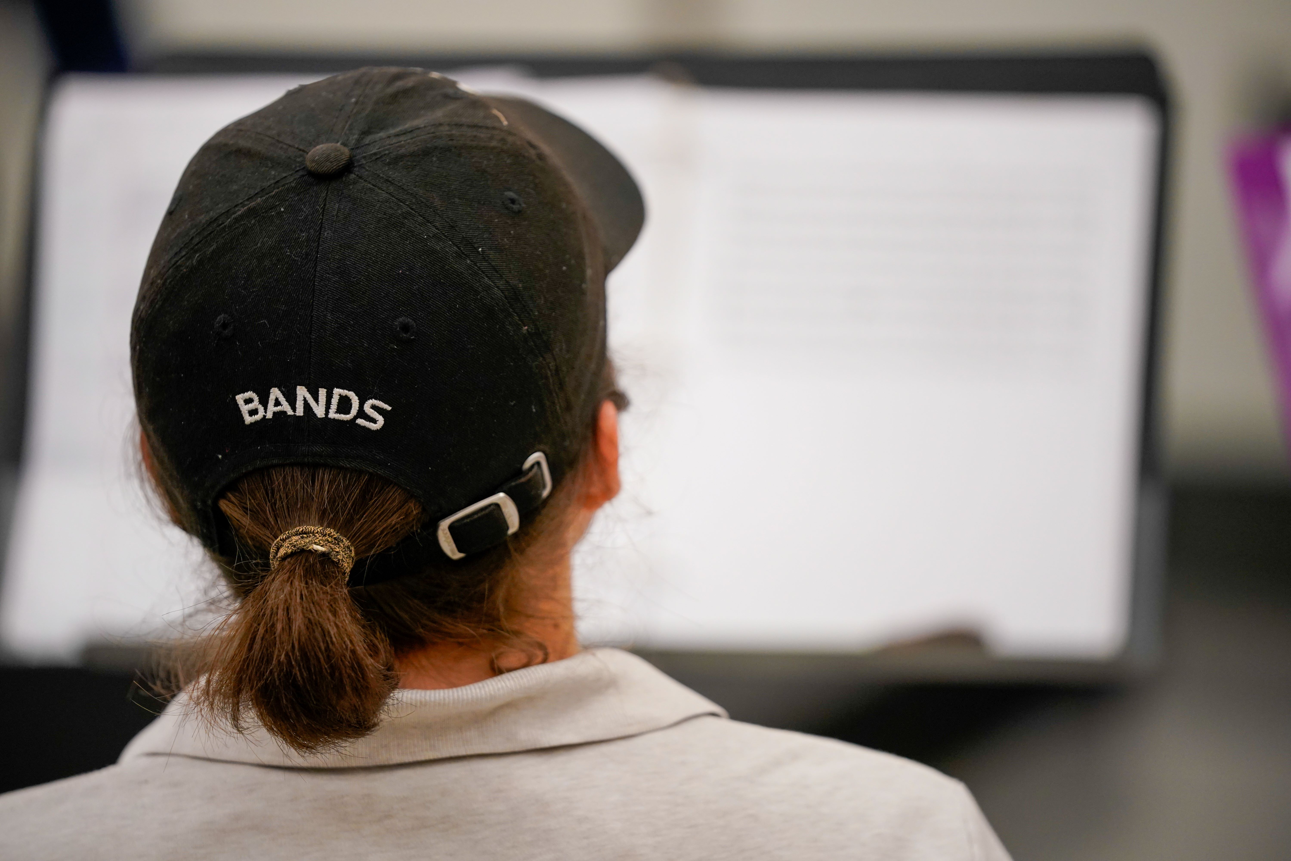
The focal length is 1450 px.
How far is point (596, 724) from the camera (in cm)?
53.3
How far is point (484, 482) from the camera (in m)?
0.503
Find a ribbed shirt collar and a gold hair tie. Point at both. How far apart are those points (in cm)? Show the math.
Ribbed shirt collar: pixel (465, 717), depth: about 51.7 cm
Gold hair tie: pixel (314, 545), depth: about 47.4 cm
Gap across the image: about 7.8 cm
Depth gap = 51.7 - 47.4 = 4.3 cm
Straight-line distance = sqrt(gap across the image^2 + depth gap^2) = sqrt(7.8^2 + 4.3^2) = 8.9 cm
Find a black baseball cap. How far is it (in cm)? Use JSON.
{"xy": [386, 301], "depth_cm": 48.6}
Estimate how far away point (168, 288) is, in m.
0.502
